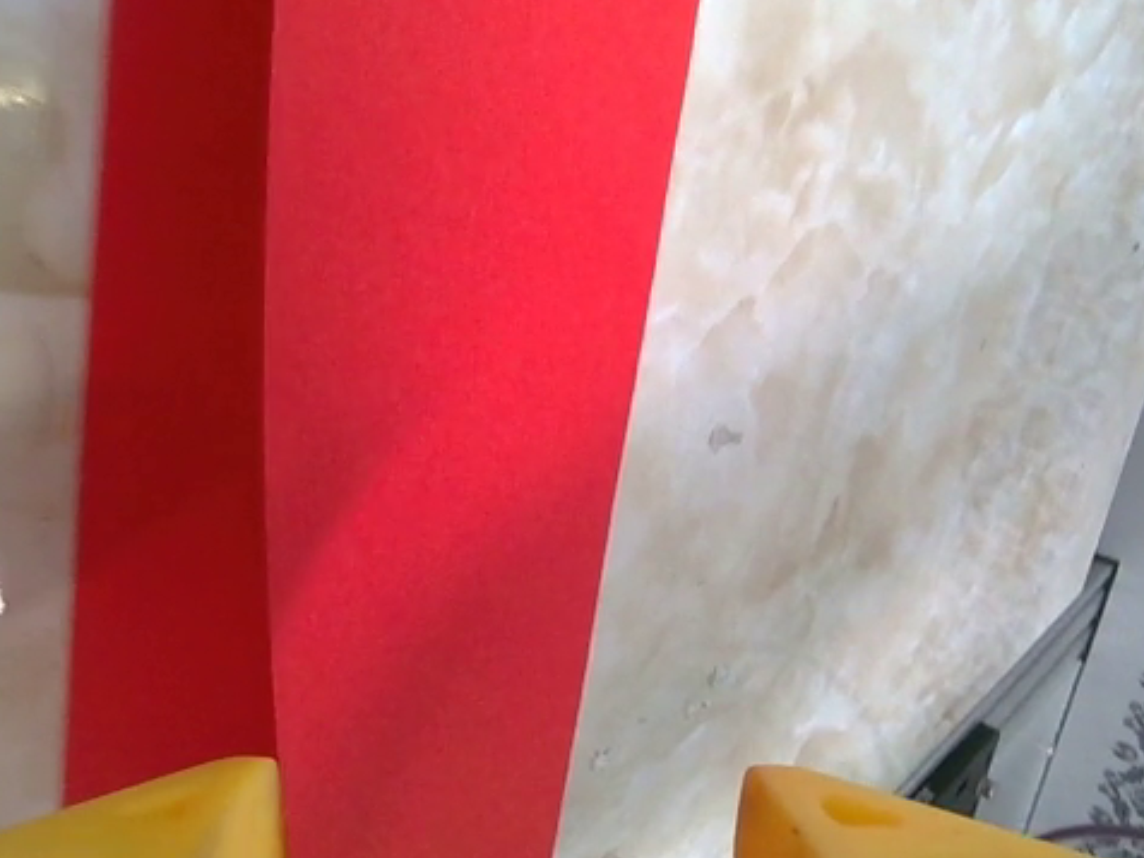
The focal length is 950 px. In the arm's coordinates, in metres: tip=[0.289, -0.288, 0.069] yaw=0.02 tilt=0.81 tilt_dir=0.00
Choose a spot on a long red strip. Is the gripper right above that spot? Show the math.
Long red strip: at (486, 32)
Going straight down, the gripper lands at: (246, 609)
Gap right in the image ≈ 0.047 m
Gap up in the image ≈ 0.067 m
Image right, in the arm's axes = (cos(yaw), sin(yaw)) = (cos(0.02), sin(0.02)) = (1.000, 0.020)
Image up, in the arm's axes = (-sin(yaw), cos(yaw)) = (-0.020, 1.000)
Move = gap right × image right + gap up × image up = 0.047 × (1.000, 0.020) + 0.067 × (-0.020, 1.000) = (0.046, 0.068) m
Goal = tip + move = (0.289, -0.288) + (0.046, 0.068) = (0.335, -0.220) m
Length of the move = √(0.046² + 0.068²) = 0.082 m
Lined up (within 0.02 m)? 0.082 ≥ 0.02, so no
